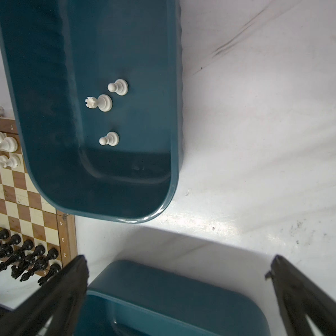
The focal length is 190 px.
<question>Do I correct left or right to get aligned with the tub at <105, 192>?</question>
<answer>Looks like left.</answer>
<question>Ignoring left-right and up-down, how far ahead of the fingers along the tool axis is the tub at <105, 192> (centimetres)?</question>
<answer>It's 12.0 cm.</answer>
